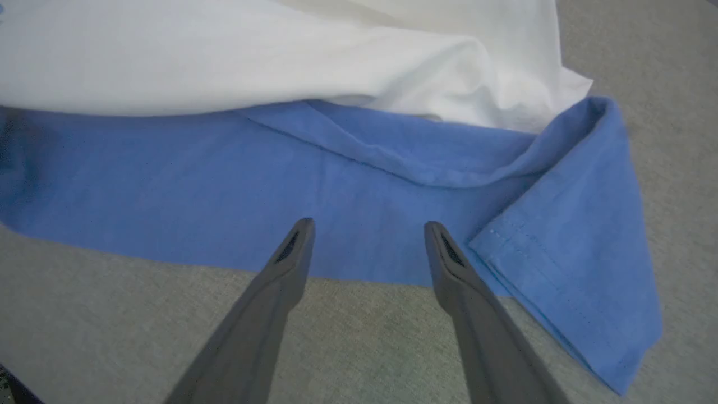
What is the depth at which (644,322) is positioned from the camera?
11.6 cm

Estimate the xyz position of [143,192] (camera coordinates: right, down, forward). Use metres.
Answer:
(-0.098, -0.004, 0.124)

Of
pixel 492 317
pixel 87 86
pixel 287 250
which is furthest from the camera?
pixel 87 86

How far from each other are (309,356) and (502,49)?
6.54 inches

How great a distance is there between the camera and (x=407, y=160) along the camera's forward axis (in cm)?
12.7

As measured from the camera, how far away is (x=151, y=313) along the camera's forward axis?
120 mm

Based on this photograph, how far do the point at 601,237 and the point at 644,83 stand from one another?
99mm

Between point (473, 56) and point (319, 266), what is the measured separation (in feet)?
0.386

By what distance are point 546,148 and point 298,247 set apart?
0.392ft

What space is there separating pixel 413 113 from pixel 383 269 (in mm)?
74

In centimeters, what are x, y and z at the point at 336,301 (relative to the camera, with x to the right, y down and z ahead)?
(-1.0, 4.3, 11.8)

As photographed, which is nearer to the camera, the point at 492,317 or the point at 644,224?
the point at 492,317

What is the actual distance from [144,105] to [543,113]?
0.604ft

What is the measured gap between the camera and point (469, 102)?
13.2 cm

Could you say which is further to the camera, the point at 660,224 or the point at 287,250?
the point at 660,224

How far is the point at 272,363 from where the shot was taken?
0.218 feet

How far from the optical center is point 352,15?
0.140 meters

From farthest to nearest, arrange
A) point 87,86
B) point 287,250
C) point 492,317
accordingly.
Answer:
1. point 87,86
2. point 287,250
3. point 492,317

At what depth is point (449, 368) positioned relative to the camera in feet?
0.375

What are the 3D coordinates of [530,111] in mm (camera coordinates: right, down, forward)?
(84, -43, 133)

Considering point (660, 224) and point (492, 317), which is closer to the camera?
point (492, 317)

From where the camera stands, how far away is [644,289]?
0.385 feet

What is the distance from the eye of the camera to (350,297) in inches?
4.66
